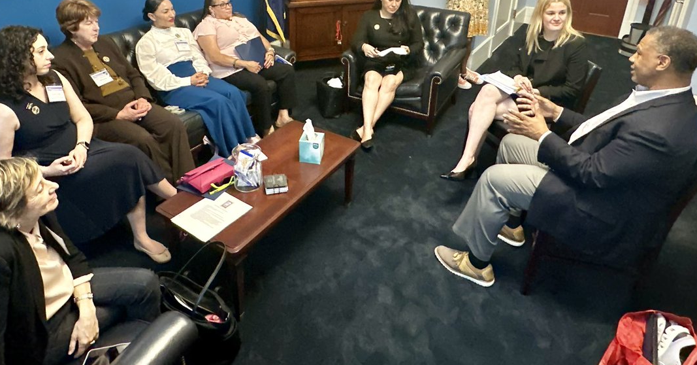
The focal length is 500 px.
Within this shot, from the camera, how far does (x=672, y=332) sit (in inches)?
69.2

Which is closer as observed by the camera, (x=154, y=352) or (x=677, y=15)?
(x=154, y=352)

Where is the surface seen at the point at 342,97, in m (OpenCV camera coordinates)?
(-0.05, -0.66, 3.86)

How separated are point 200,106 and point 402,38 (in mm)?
1616

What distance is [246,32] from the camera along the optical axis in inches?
141

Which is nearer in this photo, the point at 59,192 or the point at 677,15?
the point at 59,192

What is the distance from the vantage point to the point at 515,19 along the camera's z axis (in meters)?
6.28

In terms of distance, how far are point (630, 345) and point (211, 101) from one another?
249 centimetres

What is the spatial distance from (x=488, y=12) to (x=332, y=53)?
5.11 ft

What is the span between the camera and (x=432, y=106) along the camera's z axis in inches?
139

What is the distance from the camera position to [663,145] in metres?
1.78

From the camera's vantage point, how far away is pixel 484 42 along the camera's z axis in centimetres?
512

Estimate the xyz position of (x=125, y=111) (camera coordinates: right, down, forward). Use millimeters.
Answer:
(-1257, -399, 2768)

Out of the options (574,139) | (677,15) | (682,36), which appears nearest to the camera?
(682,36)

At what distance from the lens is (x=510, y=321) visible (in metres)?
2.20

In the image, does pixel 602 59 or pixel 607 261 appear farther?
pixel 602 59

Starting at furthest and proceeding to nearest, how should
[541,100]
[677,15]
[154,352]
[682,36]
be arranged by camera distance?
[677,15], [541,100], [682,36], [154,352]

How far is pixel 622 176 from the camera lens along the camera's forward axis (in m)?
1.85

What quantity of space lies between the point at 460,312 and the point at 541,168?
74 centimetres

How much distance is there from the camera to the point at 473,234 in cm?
229

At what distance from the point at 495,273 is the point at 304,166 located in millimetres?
1091

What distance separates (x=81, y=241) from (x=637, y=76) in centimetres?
255

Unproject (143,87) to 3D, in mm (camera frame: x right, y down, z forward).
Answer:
(-1248, -574, 2993)
